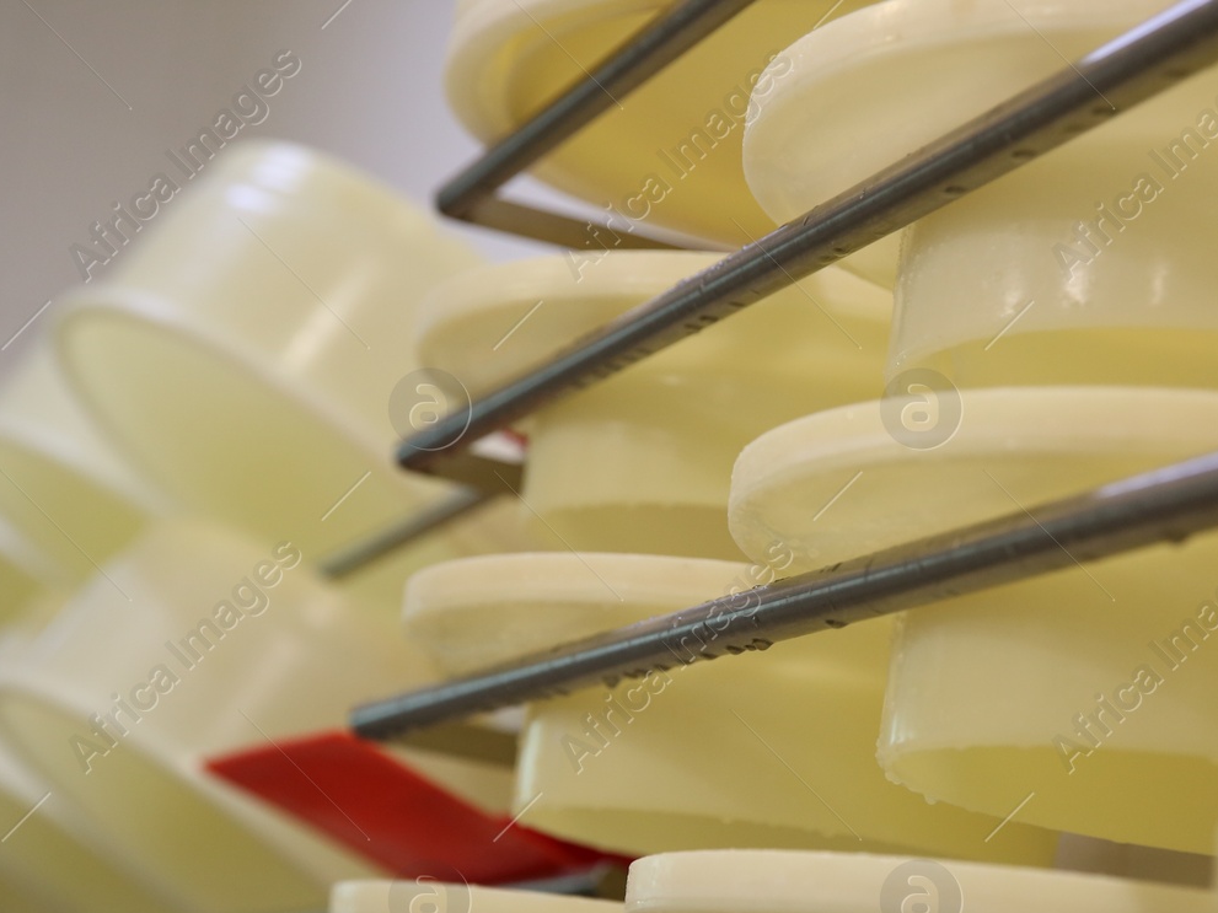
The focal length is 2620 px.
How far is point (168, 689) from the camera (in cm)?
138.1
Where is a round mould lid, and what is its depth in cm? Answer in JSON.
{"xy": [917, 911], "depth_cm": 74.0}
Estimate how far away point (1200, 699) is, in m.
0.739
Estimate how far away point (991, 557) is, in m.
0.718
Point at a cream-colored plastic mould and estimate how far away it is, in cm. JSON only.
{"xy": [1196, 616], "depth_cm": 74.0}
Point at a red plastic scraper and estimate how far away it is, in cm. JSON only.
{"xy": [400, 812], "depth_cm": 120.1}
